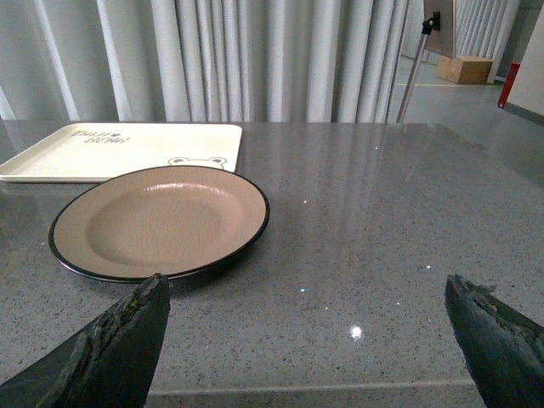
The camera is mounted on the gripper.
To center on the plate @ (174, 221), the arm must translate left.
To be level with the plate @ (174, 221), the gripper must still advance 26.8 cm.
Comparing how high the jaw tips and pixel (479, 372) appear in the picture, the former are higher.
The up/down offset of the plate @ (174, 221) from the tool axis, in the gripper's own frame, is 14.8 cm down.
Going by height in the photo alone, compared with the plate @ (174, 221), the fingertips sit lower.
